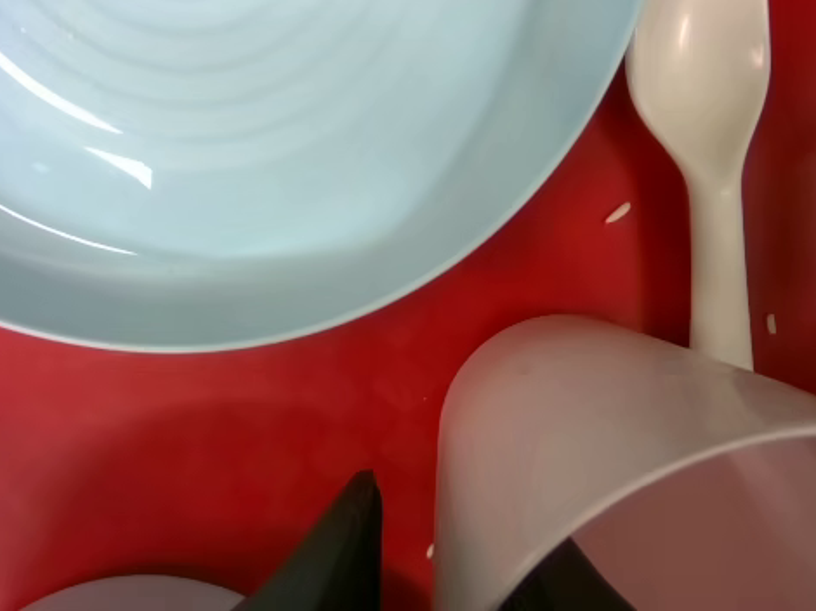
required lateral move for the round plate at (202, 162) - left
shift to point the fingers at the white spoon - right: 5 centimetres and up: 7 centimetres
lateral correction for the red tray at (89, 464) - left: 9 centimetres
the round plate at (202, 162) ahead of fingertips along the gripper's pointing direction - 5 centimetres
depth at the white spoon - 12 centimetres
jaw tips to the red tray forward along the gripper's pointing direction - 3 centimetres
